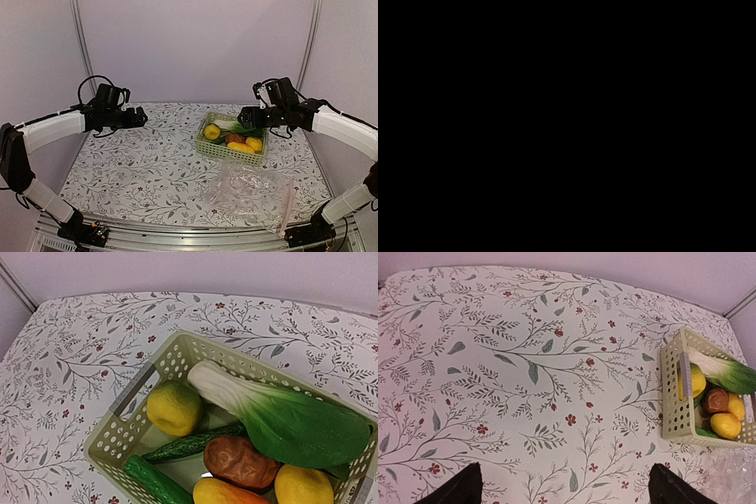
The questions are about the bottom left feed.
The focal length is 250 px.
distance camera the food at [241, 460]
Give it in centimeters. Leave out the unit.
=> 27
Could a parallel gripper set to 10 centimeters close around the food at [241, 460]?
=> yes
